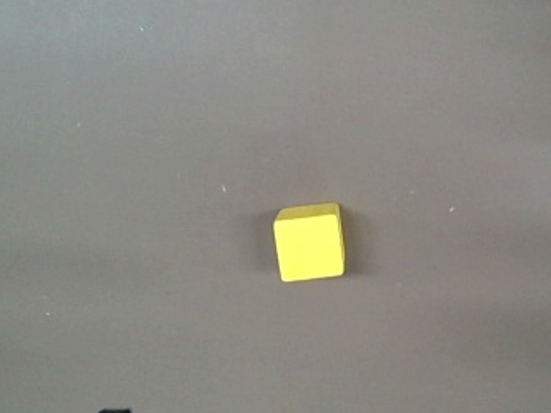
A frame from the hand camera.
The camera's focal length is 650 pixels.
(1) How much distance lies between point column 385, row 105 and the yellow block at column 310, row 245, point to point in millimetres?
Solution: 129 millimeters or so.
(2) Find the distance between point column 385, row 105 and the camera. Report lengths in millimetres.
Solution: The camera is 517 millimeters from point column 385, row 105.
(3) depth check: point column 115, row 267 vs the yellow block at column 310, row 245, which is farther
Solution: Looks like point column 115, row 267.
